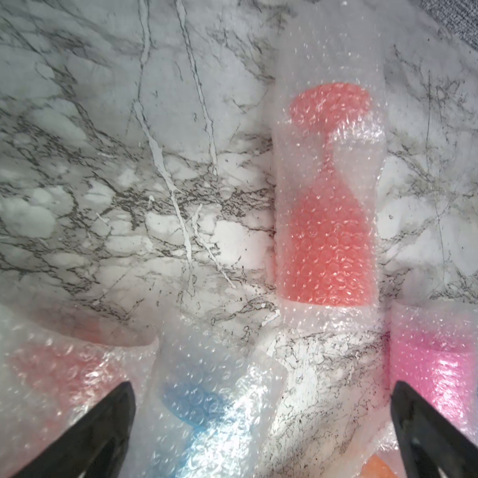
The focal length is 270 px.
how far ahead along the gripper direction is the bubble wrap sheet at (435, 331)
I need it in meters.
0.147 metres

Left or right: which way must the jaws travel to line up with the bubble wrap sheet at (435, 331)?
right

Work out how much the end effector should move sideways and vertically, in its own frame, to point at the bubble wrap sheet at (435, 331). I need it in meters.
0.185 metres to the right; 0.113 metres down

